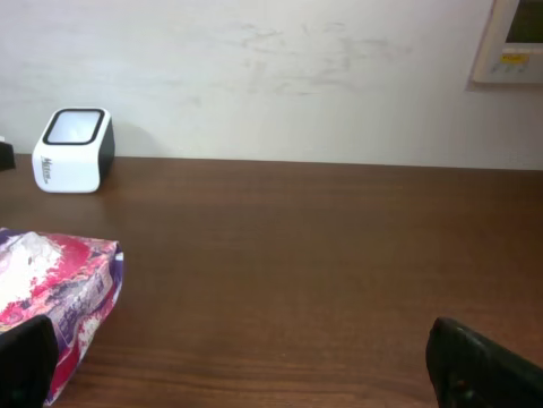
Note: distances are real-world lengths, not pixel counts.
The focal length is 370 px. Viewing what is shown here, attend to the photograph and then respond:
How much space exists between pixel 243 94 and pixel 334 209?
23.1 centimetres

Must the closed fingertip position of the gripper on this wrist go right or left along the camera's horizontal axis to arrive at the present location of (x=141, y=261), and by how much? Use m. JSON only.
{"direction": "left", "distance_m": 0.129}

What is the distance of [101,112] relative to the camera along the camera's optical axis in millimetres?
533

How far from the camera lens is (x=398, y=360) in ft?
0.982

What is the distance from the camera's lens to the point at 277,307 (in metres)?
0.339

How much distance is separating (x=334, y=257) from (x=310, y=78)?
0.977 feet

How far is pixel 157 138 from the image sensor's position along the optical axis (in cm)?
60.7

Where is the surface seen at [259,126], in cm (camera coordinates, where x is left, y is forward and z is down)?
(2.1, 60.6, -12.8)

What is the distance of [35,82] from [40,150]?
0.160 meters

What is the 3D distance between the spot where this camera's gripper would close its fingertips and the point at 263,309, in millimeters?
248

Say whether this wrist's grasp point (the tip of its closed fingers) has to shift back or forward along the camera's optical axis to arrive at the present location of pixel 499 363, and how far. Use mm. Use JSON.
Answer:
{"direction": "back", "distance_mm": 22}

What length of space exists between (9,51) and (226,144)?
366 millimetres

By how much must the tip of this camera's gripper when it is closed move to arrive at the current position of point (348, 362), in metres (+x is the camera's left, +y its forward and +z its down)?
(-0.070, 0.200, 0.089)

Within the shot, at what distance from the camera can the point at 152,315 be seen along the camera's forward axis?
31.6cm

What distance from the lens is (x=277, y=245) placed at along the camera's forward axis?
1.389ft

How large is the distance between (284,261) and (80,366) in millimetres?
216

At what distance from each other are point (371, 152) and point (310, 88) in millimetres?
153

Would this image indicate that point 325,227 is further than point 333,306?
Yes

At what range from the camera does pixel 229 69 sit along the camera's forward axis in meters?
0.558

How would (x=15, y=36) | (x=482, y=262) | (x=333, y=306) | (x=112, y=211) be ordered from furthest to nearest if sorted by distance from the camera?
(x=15, y=36) > (x=112, y=211) > (x=482, y=262) > (x=333, y=306)

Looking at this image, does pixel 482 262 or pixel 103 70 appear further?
pixel 103 70

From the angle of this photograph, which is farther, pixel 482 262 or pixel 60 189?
pixel 60 189

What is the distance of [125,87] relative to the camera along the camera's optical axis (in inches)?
22.17

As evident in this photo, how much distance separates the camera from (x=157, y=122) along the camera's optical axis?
594mm

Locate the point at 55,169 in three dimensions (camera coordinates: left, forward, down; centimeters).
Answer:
(29.3, 47.1, -4.7)

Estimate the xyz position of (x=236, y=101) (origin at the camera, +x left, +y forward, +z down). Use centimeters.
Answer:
(5.6, 58.3, -16.4)

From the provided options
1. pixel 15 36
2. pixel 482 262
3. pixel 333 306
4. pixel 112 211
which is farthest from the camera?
pixel 15 36
